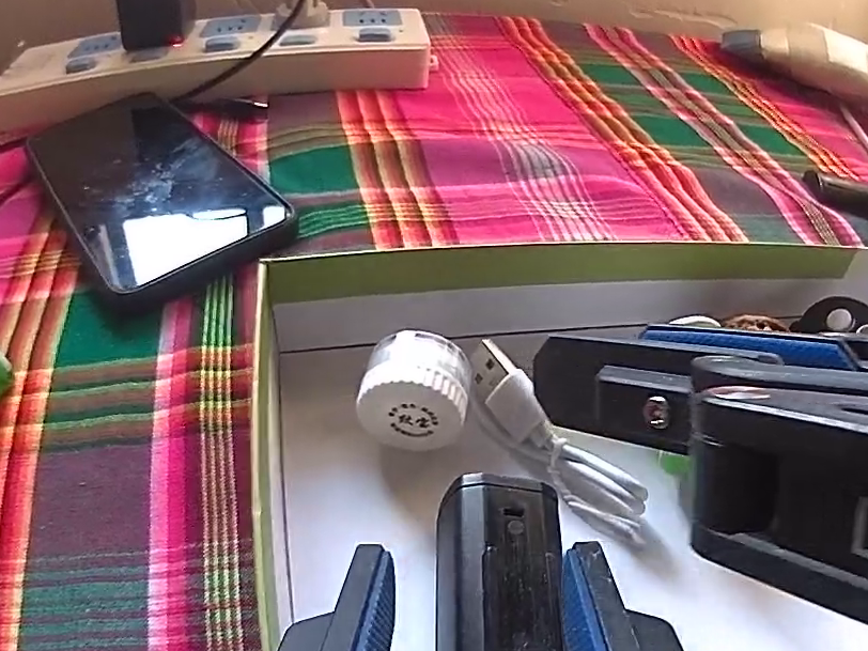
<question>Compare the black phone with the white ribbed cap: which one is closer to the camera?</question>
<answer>white ribbed cap</answer>
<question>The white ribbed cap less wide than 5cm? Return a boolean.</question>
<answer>true</answer>
